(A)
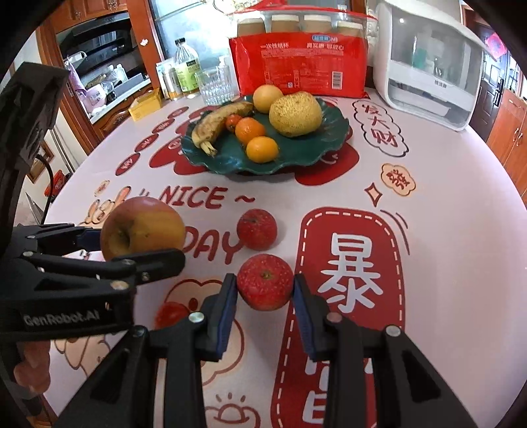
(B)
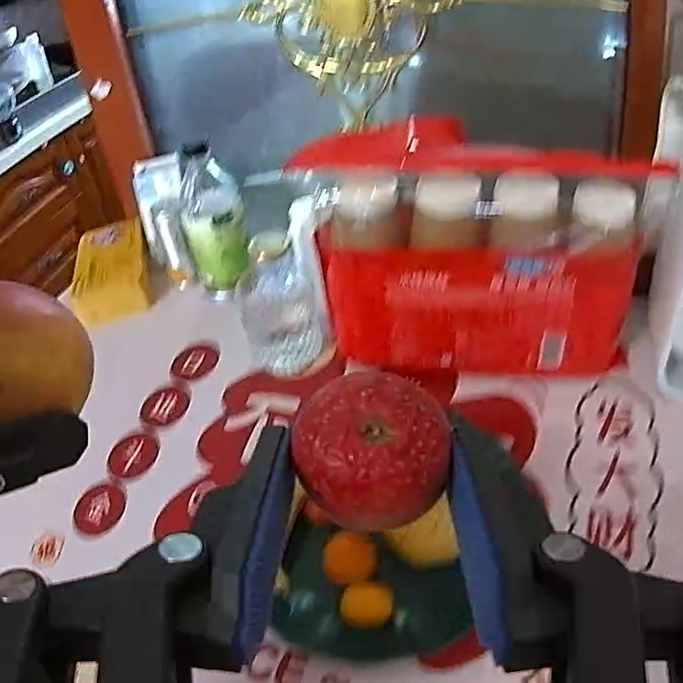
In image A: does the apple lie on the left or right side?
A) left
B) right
A) left
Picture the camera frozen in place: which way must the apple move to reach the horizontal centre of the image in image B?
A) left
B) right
B) right
